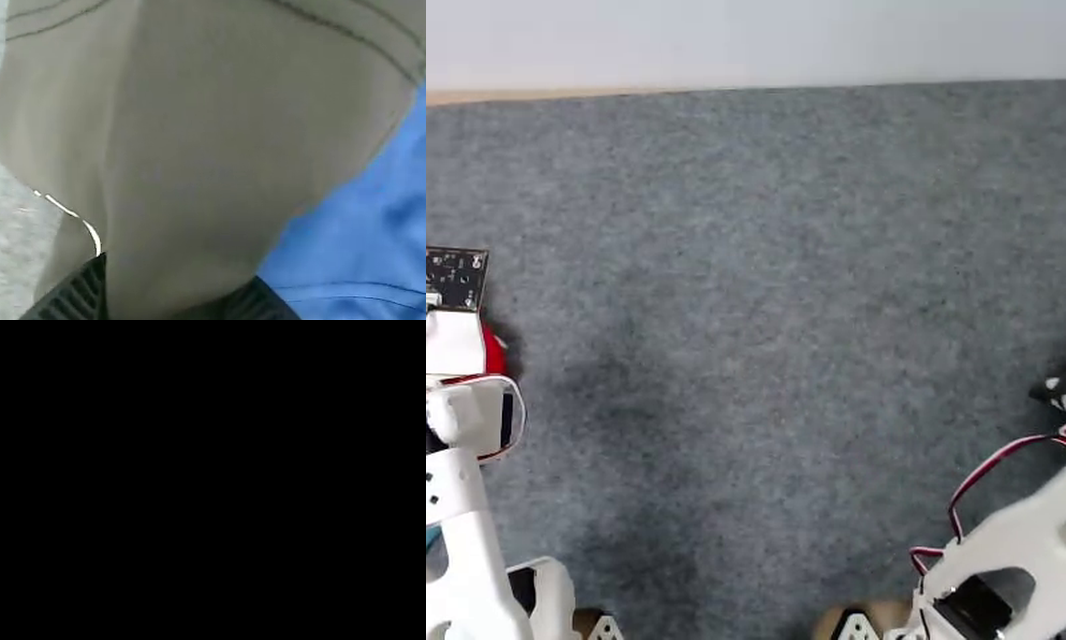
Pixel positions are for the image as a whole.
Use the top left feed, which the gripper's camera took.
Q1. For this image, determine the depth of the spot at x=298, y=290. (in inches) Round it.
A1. 8 in

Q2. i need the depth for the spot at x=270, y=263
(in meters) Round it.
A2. 0.20 m

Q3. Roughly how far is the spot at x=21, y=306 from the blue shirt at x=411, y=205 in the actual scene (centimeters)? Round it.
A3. 18 cm

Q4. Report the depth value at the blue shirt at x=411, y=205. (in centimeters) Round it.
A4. 20 cm

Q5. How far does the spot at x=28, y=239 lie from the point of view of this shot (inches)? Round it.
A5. 9 in

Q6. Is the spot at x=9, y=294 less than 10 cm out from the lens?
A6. no

